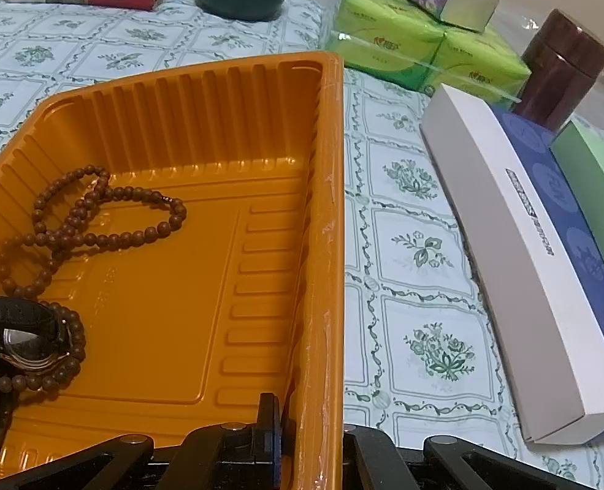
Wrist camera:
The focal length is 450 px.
- Does point <61, 94> appear closer to the camera than the orange tray @ <330, 217> in this picture?
A) Yes
B) No
- B
- Please compare point <590, 16> and point <22, 57> and say which is nearer to the camera.
A) point <590, 16>
B) point <22, 57>
- B
- If I drew a straight line from the orange tray @ <330, 217> to point <590, 16>, how long would it be?
A) 2.939 metres
B) 5.311 metres
C) 1.626 metres
- C
- Of point <370, 47> and point <19, 485>, which lies nearer to the camera?
A) point <19, 485>
B) point <370, 47>
- A
- Which lies at the greater depth: point <243, 376> or point <327, 486>?
A) point <243, 376>
B) point <327, 486>
- A
- Please determine how far apart point <370, 47> and point <327, 486> are.
A) 0.292 metres
B) 0.862 metres
C) 0.170 metres
D) 0.502 metres
- D
